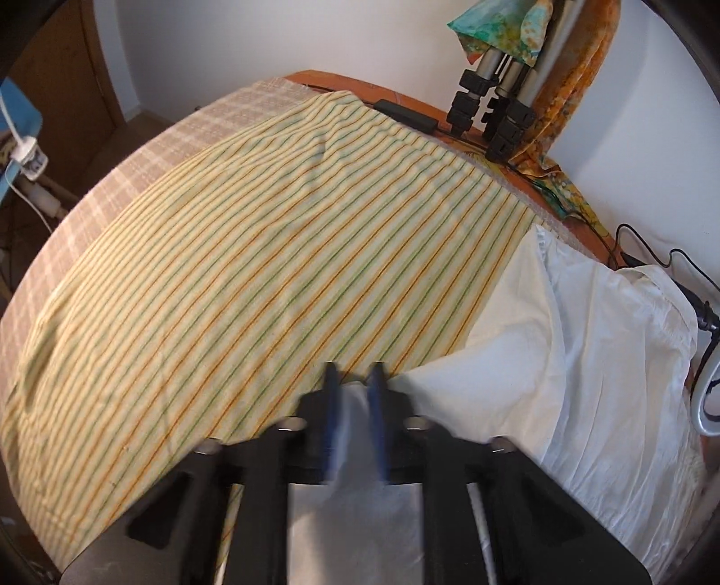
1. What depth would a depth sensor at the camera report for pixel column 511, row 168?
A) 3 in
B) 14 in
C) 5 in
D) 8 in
D
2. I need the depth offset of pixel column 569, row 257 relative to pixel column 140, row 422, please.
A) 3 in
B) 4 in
A
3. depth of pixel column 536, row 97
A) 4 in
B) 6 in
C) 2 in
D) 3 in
B
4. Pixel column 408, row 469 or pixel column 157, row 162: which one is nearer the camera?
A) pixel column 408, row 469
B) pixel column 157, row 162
A
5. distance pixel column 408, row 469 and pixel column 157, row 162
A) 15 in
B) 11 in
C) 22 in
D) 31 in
B
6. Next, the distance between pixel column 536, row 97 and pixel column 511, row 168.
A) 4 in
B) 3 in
B
